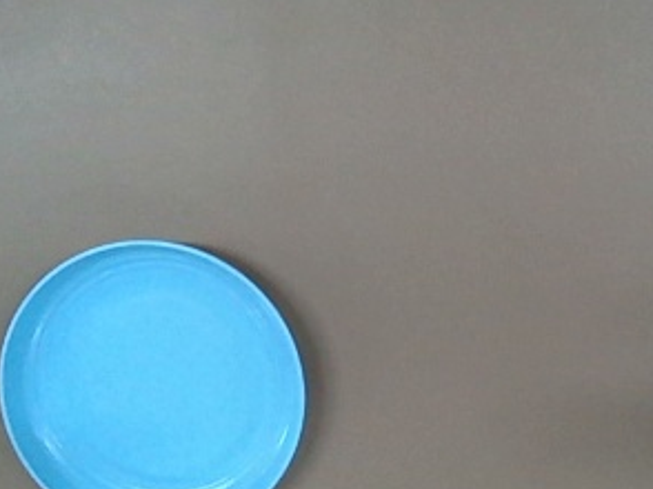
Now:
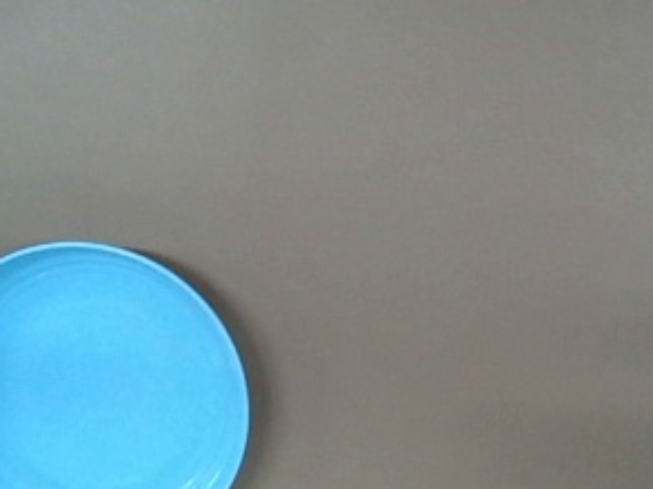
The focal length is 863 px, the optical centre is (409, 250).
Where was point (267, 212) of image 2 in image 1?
[292, 189]
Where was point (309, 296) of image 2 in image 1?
[343, 261]
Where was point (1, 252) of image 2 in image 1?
[54, 263]
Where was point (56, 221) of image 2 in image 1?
[101, 227]
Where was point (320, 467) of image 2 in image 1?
[376, 421]
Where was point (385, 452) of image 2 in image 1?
[434, 397]
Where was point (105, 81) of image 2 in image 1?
[127, 91]
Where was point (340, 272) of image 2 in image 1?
[368, 234]
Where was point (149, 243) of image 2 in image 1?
[189, 234]
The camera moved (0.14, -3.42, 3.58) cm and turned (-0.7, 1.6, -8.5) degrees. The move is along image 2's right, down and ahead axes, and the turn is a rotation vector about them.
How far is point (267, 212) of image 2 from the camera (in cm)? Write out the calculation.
Same point in image 1: (292, 189)
Lens distortion: small
With the camera's turn undone = (292, 189) rotated by (0.7, -1.6, 8.5) degrees = (278, 160)
Disparity in y = 160 - 212 = -52 px
Pixels from centre = 160 - 250 = -90 px
Depth = (focal length · move down - pixels from centre · move ahead) / disparity = (863 · (-3.42) - (-90) · 3.58) / (-52) = (-2951.46 - (-322.2)) / (-52) = -2629.26 / (-52) = 50.6 cm
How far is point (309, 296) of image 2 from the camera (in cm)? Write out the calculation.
Same point in image 1: (343, 261)
Lens distortion: small
With the camera's turn undone = (343, 261) rotated by (0.7, -1.6, 8.5) degrees = (319, 239)
Disparity in y = 239 - 296 = -57 px
Pixels from centre = 239 - 250 = -11 px
Depth = (focal length · move down - pixels from centre · move ahead) / disparity = (863 · (-3.42) - (-11) · 3.58) / (-57) = (-2951.46 - (-39.38)) / (-57) = -2912.08 / (-57) = 51.1 cm
